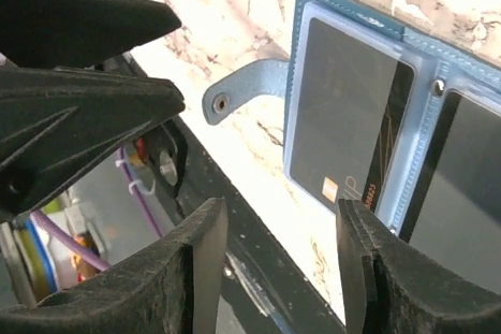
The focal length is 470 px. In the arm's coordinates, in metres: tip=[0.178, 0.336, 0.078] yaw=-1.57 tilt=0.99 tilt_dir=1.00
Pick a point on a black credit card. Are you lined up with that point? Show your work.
Black credit card: pixel (355, 80)
Where the gripper would land if it went straight down: (396, 162)
Offset right in the picture: about -0.022 m
Offset up in the picture: about 0.028 m
Picture right, in the arm's axes = (cos(yaw), sin(yaw)) = (cos(-1.57), sin(-1.57)) = (0.001, -1.000)
Picture up, in the arm's axes = (-sin(yaw), cos(yaw)) = (1.000, 0.001)
Move = offset right * picture right + offset up * picture up = -0.022 * (0.001, -1.000) + 0.028 * (1.000, 0.001) = (0.028, 0.022) m
Goal = tip + move = (0.178, 0.336) + (0.028, 0.022) = (0.206, 0.358) m
Distance to move = sqrt(0.028^2 + 0.022^2) = 0.036 m
Lined up (within 0.02 m)? 0.036 >= 0.02, so no
